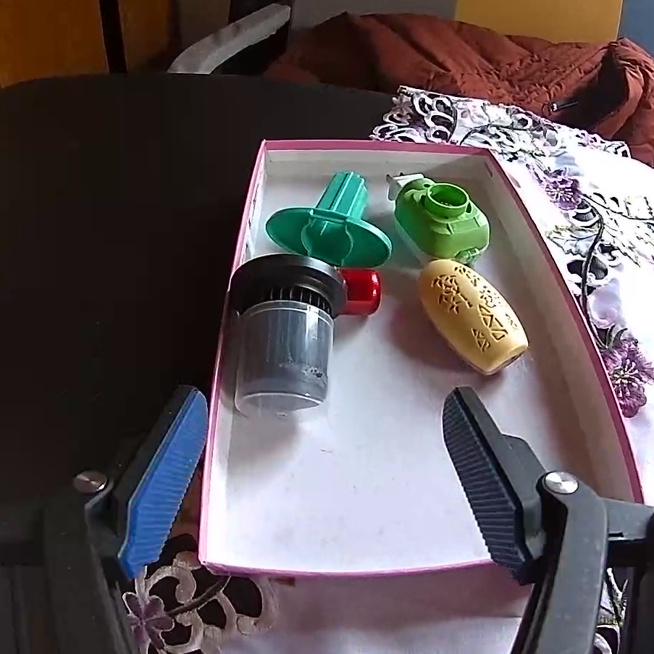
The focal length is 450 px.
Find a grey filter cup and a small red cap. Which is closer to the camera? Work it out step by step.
Grey filter cup: at (282, 348), depth ~ 19.0 cm
Small red cap: at (360, 291), depth ~ 23.9 cm
Compare the depths: 19.0 < 23.9
Closer to the camera: grey filter cup
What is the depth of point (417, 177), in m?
0.311
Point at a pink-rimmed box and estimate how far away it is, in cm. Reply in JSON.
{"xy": [406, 444], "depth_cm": 19.9}
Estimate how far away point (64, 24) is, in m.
0.814
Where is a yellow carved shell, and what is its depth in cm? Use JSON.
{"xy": [474, 326], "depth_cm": 22.0}
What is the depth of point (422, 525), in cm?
17.0
